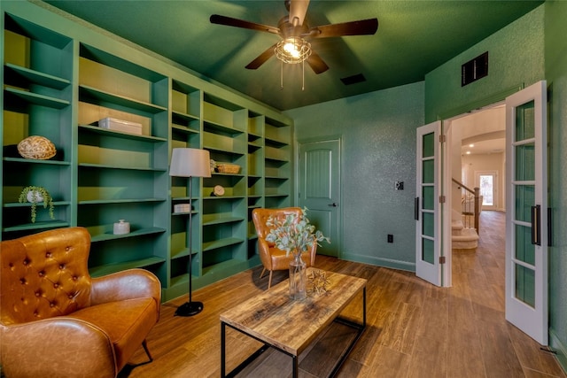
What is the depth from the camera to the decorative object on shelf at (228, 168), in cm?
325.2
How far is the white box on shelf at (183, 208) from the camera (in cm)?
269.3
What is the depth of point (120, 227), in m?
2.252
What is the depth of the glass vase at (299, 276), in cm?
166.3
